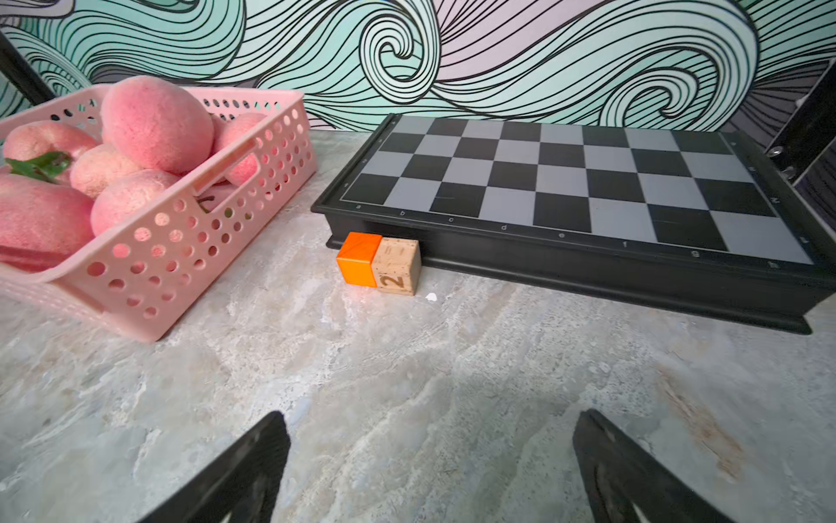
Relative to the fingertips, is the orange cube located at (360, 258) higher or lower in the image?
Higher.

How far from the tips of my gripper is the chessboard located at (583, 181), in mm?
220 mm.

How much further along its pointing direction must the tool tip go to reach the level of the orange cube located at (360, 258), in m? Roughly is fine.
0.13 m.

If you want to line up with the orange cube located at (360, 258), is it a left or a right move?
Left.

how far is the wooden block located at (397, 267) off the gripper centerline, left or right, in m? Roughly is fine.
Left 0.02 m.

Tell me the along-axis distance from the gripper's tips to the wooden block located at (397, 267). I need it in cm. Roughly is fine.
12 cm.

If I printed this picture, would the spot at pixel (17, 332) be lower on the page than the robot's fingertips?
No.

